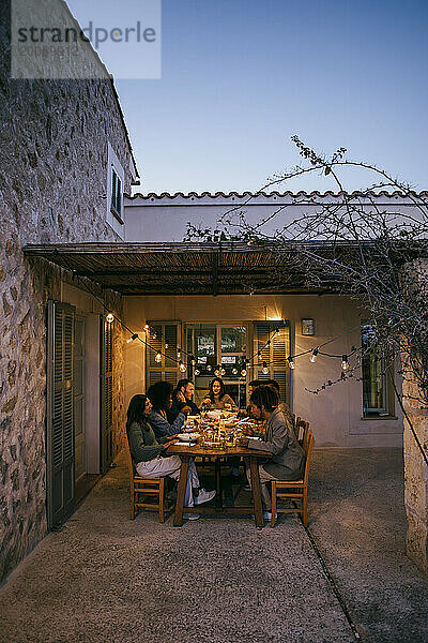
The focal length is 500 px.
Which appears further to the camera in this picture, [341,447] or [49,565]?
[341,447]

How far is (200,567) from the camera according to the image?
4.18 m

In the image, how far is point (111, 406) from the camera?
794 centimetres

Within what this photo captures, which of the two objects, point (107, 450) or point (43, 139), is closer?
point (43, 139)

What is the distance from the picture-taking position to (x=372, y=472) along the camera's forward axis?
7273 millimetres

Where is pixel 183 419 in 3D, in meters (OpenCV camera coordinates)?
(-0.42, 1.34, 6.79)

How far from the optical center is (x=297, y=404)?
29.8 ft

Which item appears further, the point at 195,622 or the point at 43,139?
the point at 43,139

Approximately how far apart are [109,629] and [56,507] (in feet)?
6.25

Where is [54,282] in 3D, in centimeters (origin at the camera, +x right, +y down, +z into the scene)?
(-164, -40, 510)

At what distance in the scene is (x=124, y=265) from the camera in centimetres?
502

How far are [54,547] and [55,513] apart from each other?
1.36ft

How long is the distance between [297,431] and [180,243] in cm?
301

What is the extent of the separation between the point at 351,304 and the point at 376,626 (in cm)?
644

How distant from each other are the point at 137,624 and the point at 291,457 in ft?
7.83

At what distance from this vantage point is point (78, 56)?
6.26 metres

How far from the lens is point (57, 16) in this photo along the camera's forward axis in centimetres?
541

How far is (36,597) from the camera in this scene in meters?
3.67

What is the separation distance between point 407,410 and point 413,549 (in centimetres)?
116

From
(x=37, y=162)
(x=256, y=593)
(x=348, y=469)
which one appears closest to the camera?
(x=256, y=593)

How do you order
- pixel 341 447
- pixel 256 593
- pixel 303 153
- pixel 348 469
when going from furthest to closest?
pixel 341 447 > pixel 348 469 > pixel 256 593 > pixel 303 153

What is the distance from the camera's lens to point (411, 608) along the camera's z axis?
138 inches

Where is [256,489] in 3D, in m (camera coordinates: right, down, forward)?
(0.43, 1.72, 5.11)
